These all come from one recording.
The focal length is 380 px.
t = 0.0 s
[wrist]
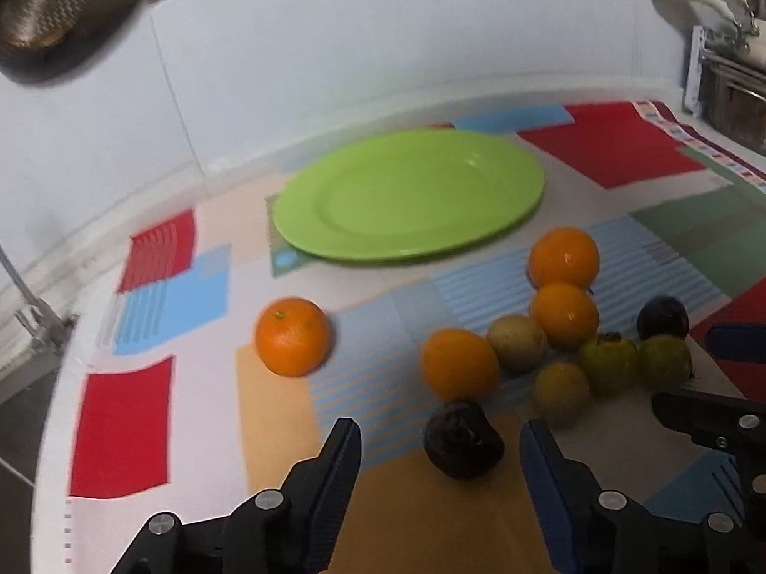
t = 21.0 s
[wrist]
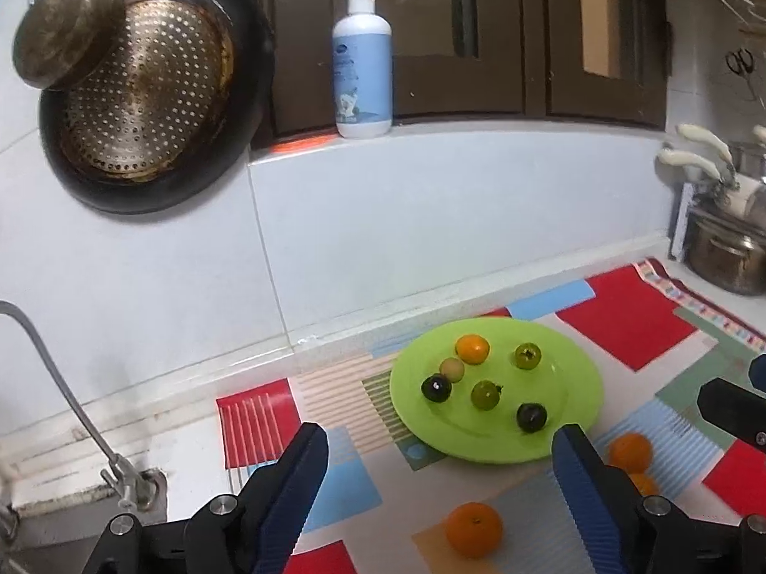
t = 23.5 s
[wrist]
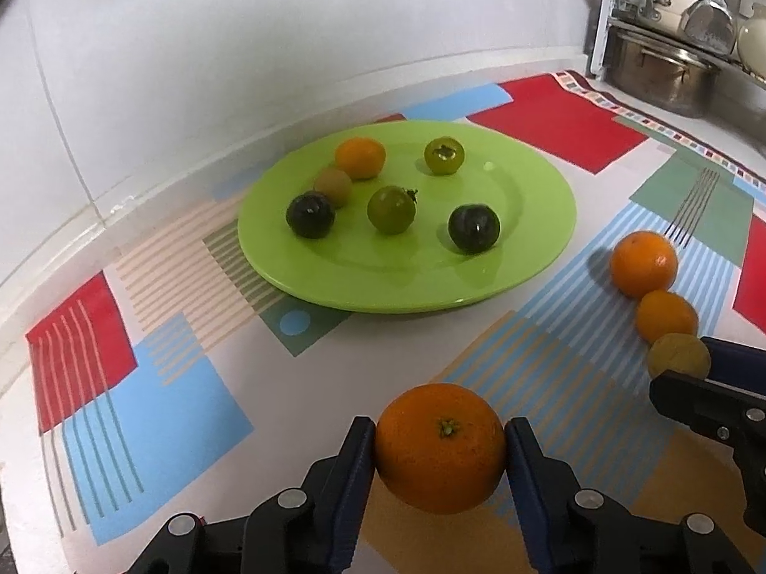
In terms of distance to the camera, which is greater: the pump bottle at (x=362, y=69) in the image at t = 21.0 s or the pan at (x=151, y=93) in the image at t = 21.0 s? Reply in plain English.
The pump bottle is more distant.

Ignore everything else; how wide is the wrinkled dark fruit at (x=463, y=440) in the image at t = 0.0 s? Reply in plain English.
I'd put it at 2.6 cm.

